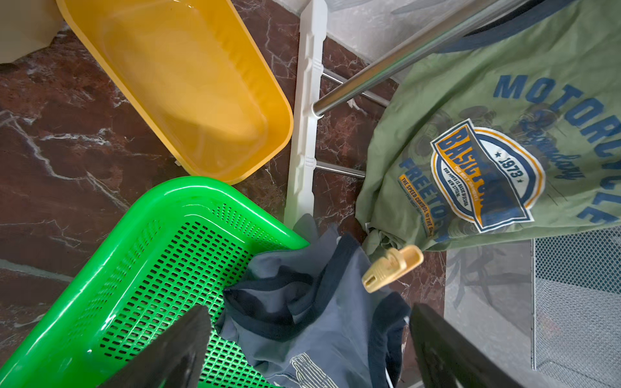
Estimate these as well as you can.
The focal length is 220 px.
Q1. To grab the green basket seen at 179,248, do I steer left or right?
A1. left

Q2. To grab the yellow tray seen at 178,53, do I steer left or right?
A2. left

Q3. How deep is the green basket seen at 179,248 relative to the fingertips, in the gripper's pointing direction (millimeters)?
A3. around 166 mm

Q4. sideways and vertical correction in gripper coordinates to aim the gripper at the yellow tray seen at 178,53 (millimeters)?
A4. left: 178 mm, then up: 113 mm

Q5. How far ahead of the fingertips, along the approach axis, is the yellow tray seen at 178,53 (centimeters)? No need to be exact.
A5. around 28 cm

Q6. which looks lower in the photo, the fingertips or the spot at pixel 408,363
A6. the spot at pixel 408,363

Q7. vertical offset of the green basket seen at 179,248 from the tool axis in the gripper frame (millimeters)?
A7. down: 105 mm

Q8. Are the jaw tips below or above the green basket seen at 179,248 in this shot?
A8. below

